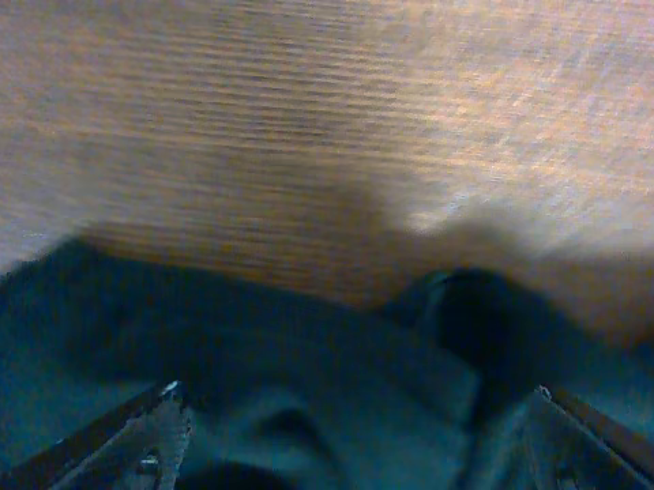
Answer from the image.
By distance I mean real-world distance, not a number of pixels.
Between the spot at pixel x=638, y=338 and the spot at pixel x=153, y=297, the distance is 15.6 cm.
From the viewpoint of this photo, the spot at pixel x=215, y=230 is 14.0 cm away.
In this image, the depth of the spot at pixel x=529, y=34 is roughly 12.7 cm.
The spot at pixel x=581, y=120 has a depth from the camera of 13.0 cm.
The depth of the spot at pixel x=638, y=338 is 13.9 cm.
The vector from the spot at pixel x=530, y=204 to the spot at pixel x=529, y=34 has a length of 5.1 cm.
The camera depth at the spot at pixel x=153, y=297 is 13.7 cm.
From the look of it, the spot at pixel x=600, y=316 is 13.9 cm from the camera.
